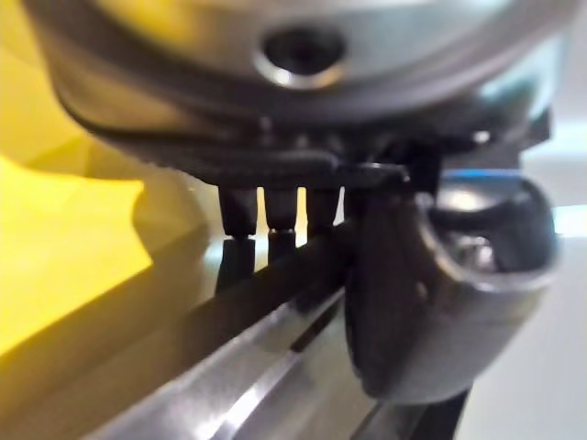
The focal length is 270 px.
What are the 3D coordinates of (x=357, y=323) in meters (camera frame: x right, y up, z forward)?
(0.013, -0.023, 0.071)

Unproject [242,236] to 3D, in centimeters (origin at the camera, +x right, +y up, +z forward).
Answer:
(-2.6, -0.1, 11.2)

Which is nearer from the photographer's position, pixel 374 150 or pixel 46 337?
pixel 374 150

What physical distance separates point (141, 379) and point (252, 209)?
68 mm

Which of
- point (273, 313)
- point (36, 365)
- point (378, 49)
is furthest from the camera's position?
point (36, 365)

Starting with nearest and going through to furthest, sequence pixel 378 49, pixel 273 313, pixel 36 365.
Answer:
pixel 378 49
pixel 273 313
pixel 36 365

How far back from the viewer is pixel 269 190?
101mm

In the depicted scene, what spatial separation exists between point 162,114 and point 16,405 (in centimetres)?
11.1

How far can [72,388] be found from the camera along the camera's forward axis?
2.00 inches

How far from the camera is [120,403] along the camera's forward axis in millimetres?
49

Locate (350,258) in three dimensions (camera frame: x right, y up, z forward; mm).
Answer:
(14, -8, 83)

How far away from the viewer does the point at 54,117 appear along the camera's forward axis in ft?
0.316

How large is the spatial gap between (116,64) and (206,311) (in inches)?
1.90

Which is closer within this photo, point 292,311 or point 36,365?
point 292,311

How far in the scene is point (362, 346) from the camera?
0.225ft

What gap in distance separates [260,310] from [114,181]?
0.086 m

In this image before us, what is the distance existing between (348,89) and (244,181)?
3.9 centimetres

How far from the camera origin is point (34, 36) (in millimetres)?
42

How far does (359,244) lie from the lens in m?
0.071

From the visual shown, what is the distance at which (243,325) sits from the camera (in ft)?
0.200

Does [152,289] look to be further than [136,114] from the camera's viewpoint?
Yes

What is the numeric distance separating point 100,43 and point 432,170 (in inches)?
2.28

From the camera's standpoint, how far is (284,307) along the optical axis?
0.220 ft
